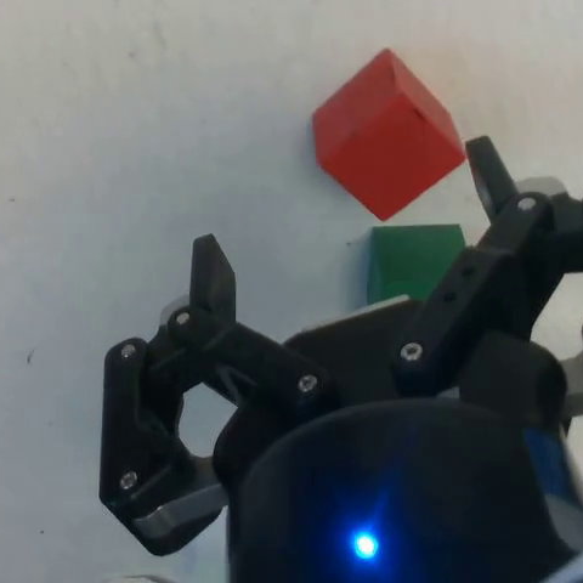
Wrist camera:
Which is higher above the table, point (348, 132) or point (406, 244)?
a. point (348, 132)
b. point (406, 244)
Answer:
a.
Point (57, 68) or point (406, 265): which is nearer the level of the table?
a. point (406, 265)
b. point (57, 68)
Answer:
b.
